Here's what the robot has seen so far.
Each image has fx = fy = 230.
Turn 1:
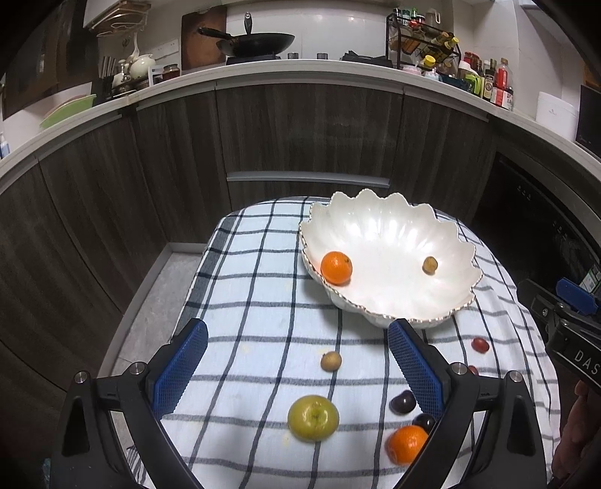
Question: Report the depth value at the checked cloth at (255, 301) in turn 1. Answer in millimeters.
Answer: roughly 309 mm

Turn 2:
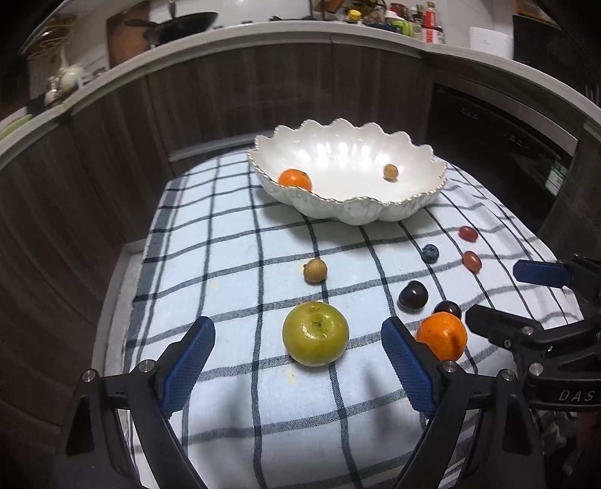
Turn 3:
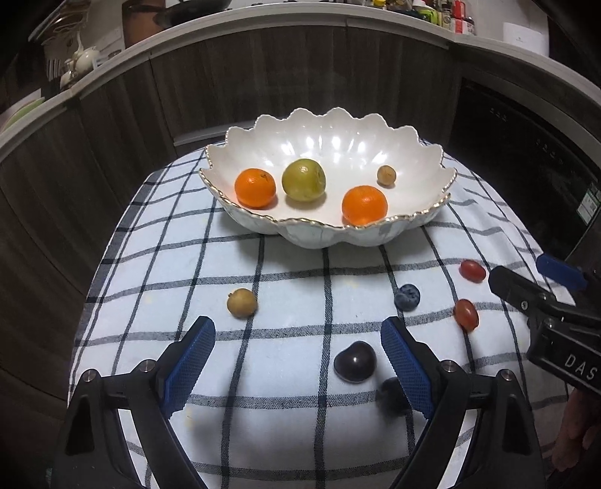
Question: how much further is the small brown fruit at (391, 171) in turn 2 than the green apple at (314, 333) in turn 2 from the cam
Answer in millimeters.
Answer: roughly 182 mm

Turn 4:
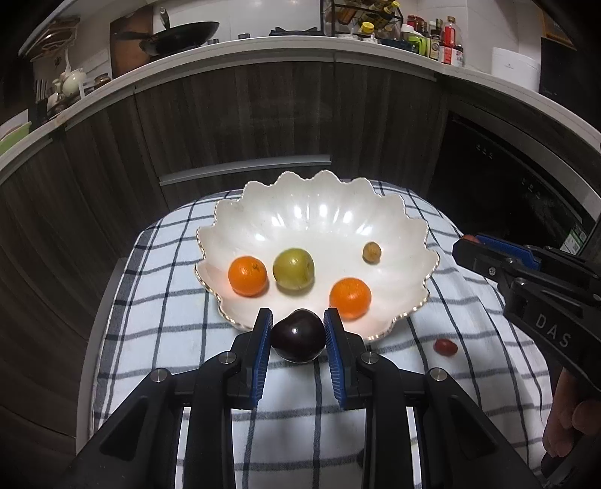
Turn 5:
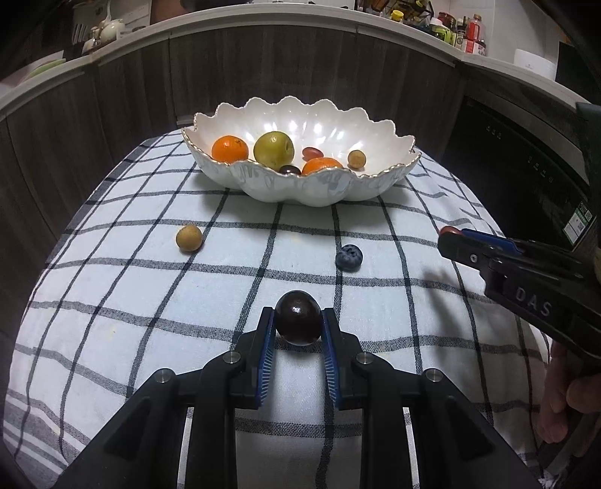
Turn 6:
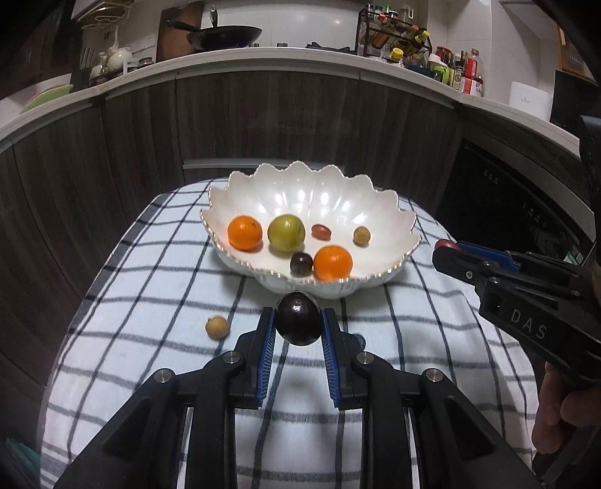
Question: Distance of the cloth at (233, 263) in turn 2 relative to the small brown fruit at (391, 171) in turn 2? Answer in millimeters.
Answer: roughly 272 mm

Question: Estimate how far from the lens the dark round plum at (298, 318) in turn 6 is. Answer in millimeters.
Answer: roughly 109 mm

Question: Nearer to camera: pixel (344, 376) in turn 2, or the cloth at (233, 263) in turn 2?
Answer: pixel (344, 376) in turn 2

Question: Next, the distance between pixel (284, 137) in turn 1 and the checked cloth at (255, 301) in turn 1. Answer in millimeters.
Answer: roughly 576 mm

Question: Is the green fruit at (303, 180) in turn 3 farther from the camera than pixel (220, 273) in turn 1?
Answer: nope

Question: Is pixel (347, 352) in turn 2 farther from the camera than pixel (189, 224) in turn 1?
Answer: nope

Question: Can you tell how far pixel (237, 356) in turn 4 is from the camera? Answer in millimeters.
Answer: roughly 76 mm

